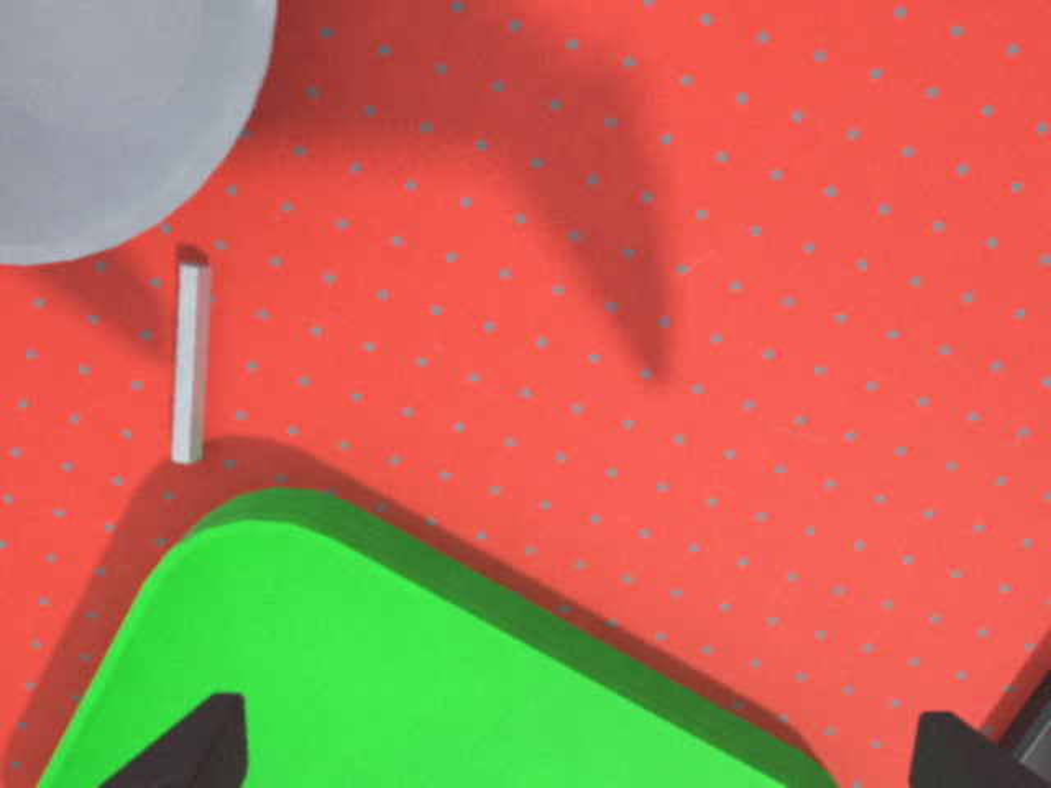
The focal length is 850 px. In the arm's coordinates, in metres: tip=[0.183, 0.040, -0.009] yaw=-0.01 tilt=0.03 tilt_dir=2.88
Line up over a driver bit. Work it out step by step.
Driver bit: pixel (191, 361)
Spot straight below the gripper: (569, 543)
Offset right in the picture ≈ -0.076 m
Offset up in the picture ≈ 0.038 m
Picture right, in the arm's axes = (cos(yaw), sin(yaw)) = (cos(-0.01), sin(-0.01)) = (1.000, -0.010)
Picture up, in the arm's axes = (-sin(yaw), cos(yaw)) = (0.010, 1.000)
Move = offset right × picture right + offset up × picture up = -0.076 × (1.000, -0.010) + 0.038 × (0.010, 1.000) = (-0.076, 0.039) m
Target = tip + move = (0.183, 0.040) + (-0.076, 0.039) = (0.107, 0.079) m
Distance to move = √((-0.076)² + 0.039²) = 0.085 m
Lined up already (within 0.02 m)? 0.085 ≥ 0.02, so no
